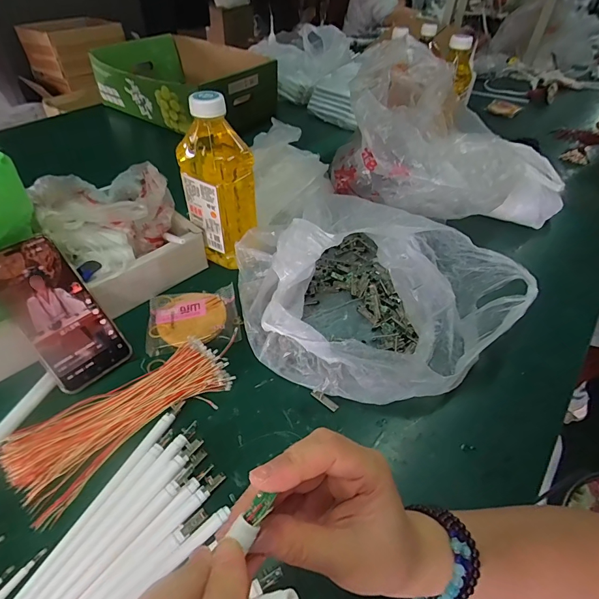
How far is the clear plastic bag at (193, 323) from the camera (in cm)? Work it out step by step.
Opposite edges: (146, 334), (240, 319)
True size ≈ 11.8 cm
Apparent size = √((240 − 146)² + (334 − 319)²) = 95 px
Focal length ≈ 370 px
Depth = focal length × true size / apparent size = 370 × 11.8 / 95 = 46.0 cm
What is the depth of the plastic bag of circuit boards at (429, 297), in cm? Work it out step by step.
Opposite edges: (239, 241), (512, 326)
True size ≈ 34.9 cm
Apparent size = √((512 − 239)² + (326 − 241)²) = 286 px
Depth = focal length × true size / apparent size = 370 × 34.9 / 286 = 45.2 cm
